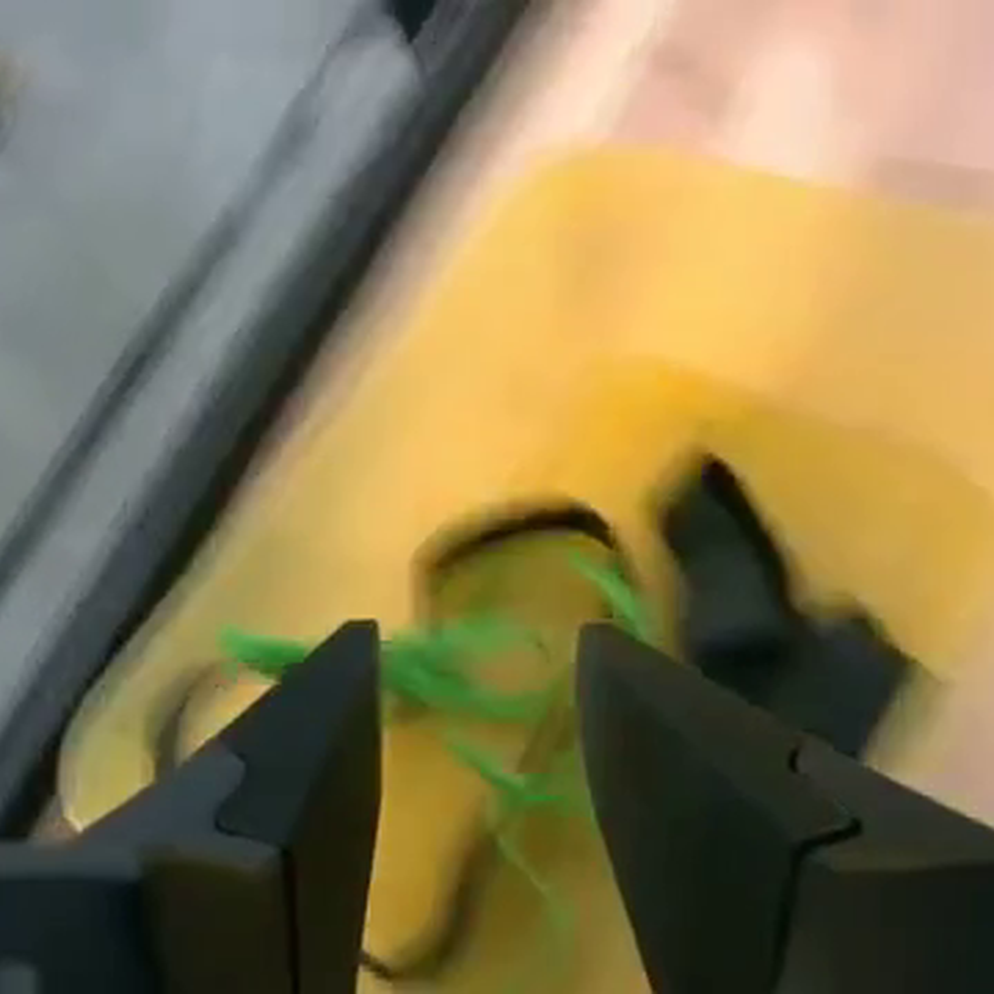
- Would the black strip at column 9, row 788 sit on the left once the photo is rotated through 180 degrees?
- No
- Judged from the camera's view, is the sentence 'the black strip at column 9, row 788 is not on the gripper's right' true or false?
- True
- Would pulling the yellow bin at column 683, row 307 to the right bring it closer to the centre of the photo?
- No
